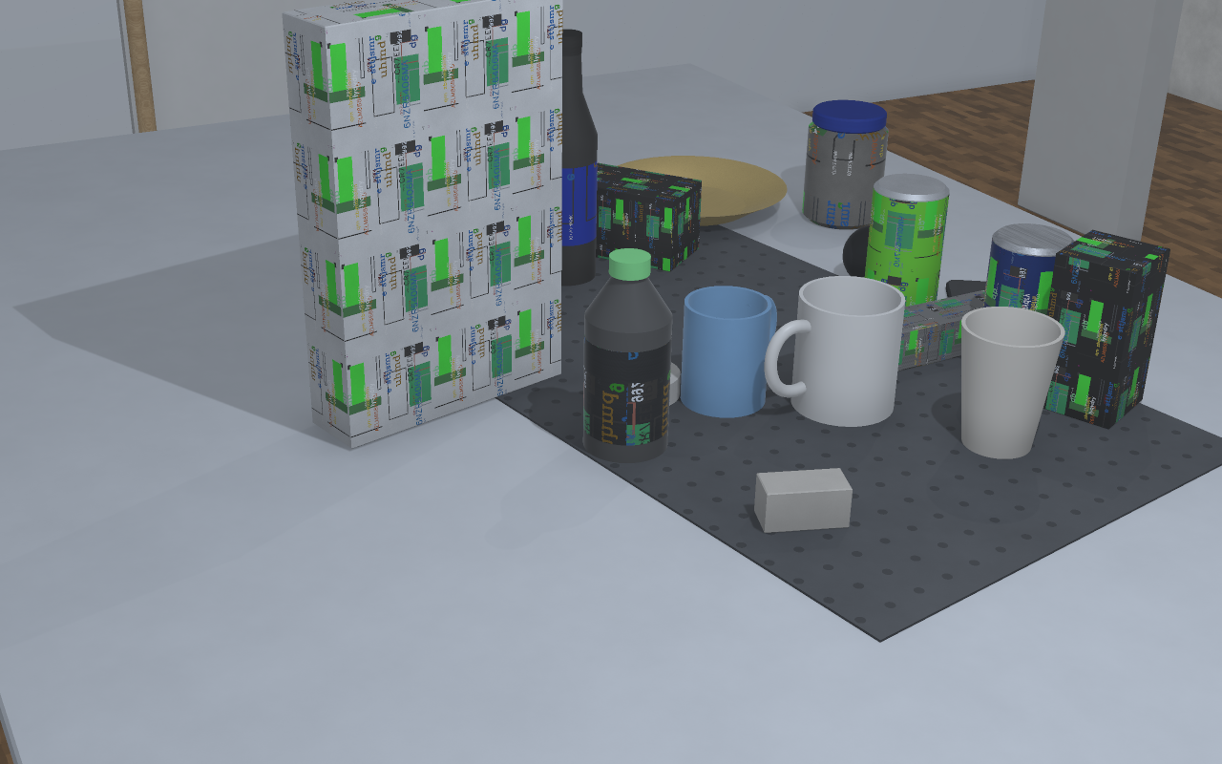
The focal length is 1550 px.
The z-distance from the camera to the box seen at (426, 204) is one hundred thirteen centimetres.
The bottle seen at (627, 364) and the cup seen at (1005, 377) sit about twenty-eight centimetres from each other.
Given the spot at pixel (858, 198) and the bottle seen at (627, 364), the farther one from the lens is the spot at pixel (858, 198).
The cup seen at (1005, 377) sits one hundred thirteen centimetres from the camera.
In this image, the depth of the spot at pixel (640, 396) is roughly one hundred thirteen centimetres.
